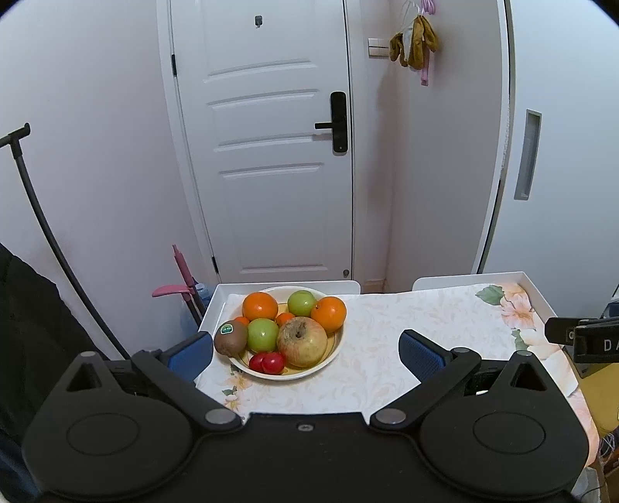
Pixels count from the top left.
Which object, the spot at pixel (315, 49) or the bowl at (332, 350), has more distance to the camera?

the spot at pixel (315, 49)

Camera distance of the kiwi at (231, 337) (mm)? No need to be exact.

388 mm

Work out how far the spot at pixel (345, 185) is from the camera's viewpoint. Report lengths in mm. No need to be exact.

1313 mm

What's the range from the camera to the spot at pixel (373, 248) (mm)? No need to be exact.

1506 mm

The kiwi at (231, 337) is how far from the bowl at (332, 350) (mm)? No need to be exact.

151 mm

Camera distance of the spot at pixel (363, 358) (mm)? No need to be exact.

428 mm

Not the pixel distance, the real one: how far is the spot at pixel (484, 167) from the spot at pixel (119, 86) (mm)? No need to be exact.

1142 mm

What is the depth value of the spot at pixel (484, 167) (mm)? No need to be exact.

495 mm

